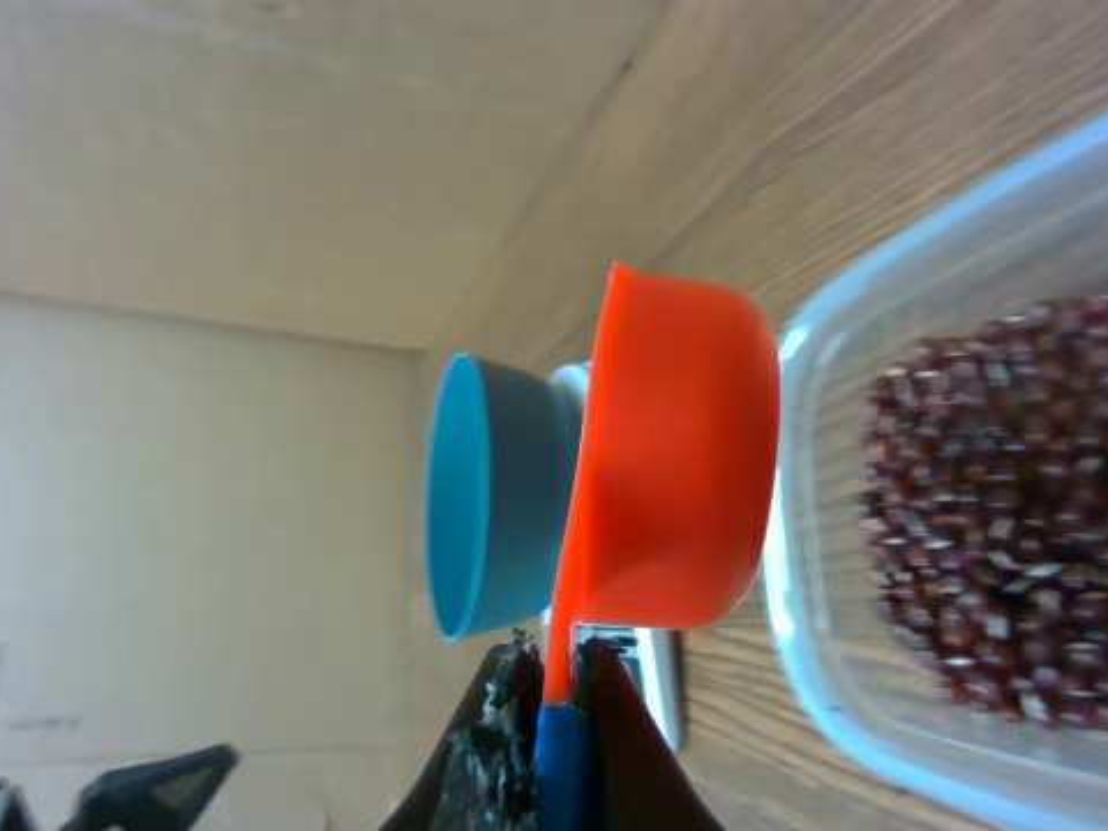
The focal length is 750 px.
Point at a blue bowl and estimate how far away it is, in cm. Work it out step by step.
Location: (506, 423)
Edge pixels: (475, 632), (514, 370)
Size in pixels = √((514 - 475)² + (632 - 370)²) = 265 px
Actual size ≈ 14.1 cm
Depth = focal length × actual size / size in pixels = 750 × 14.1 / 265 = 39.9 cm
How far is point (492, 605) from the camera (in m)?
0.386
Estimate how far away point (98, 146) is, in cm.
62.2
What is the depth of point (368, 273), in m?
0.885
